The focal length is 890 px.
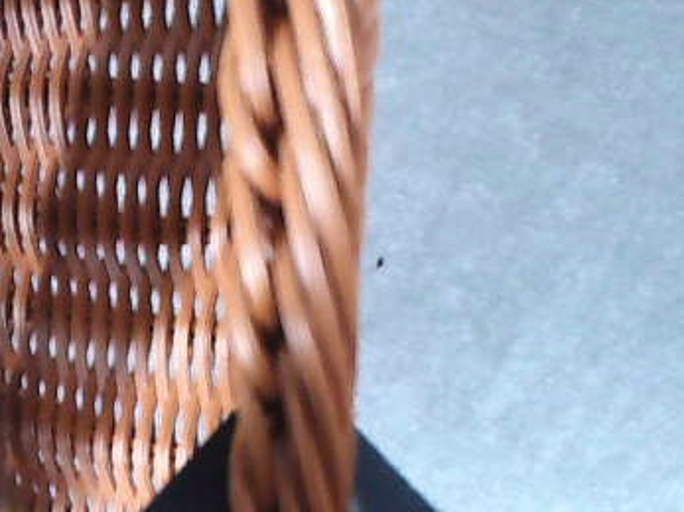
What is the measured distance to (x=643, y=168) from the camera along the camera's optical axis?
32.3 cm

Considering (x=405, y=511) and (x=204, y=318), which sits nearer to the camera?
(x=405, y=511)

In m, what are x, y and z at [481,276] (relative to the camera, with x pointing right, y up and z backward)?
(0.053, -0.008, -0.337)

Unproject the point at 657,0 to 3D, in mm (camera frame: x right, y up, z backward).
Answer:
(111, 90, -320)

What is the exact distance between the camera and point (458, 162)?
0.338m

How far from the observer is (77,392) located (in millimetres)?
189

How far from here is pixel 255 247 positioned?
0.091 metres

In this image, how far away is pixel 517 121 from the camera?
332 mm

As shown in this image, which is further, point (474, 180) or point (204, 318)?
point (474, 180)

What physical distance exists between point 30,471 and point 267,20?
14.3 centimetres

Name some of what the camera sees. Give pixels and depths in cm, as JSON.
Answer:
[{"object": "basket", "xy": [282, 180], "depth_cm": 9.1}]

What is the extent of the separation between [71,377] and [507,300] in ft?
0.621

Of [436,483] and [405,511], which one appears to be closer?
[405,511]

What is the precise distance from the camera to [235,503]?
9.5 cm

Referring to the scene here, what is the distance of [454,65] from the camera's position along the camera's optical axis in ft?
1.104

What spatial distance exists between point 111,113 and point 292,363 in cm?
11.1

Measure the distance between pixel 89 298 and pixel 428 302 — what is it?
178 millimetres

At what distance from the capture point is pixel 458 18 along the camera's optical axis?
0.336 metres
